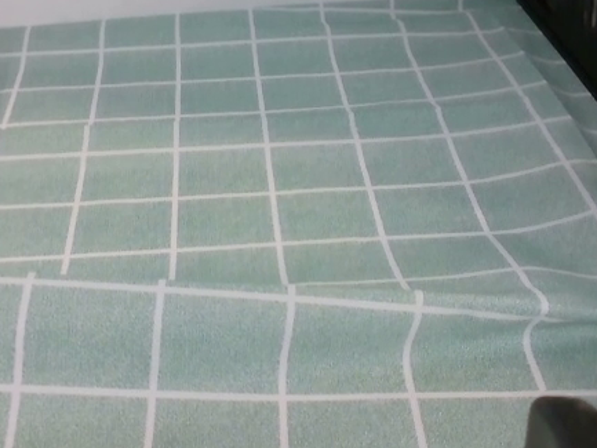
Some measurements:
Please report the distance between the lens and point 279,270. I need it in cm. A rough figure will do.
37
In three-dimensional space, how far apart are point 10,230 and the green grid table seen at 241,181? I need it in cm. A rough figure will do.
11
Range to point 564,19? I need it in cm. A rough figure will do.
53
